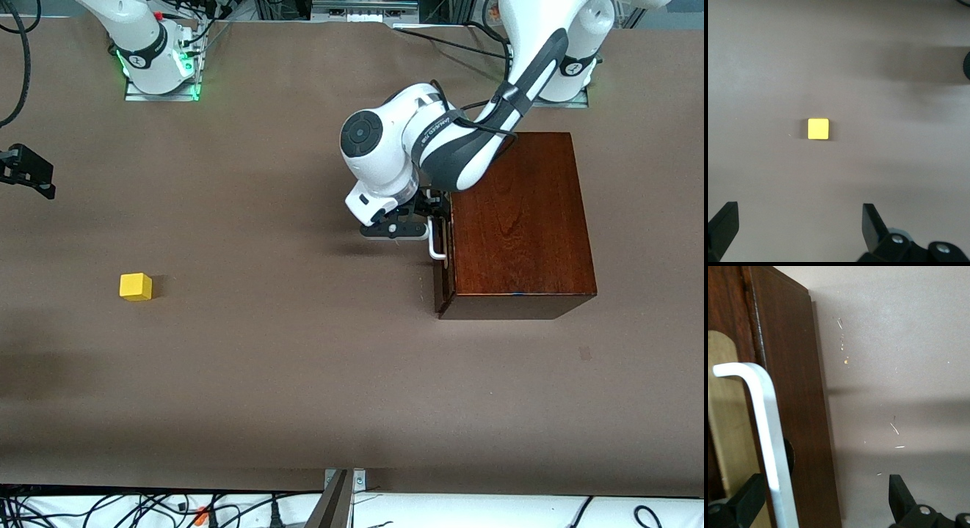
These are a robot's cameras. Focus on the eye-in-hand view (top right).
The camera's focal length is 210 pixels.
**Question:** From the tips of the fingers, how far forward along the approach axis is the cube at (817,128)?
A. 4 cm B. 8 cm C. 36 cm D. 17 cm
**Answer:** C

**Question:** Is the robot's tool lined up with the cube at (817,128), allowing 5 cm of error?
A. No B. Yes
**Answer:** B

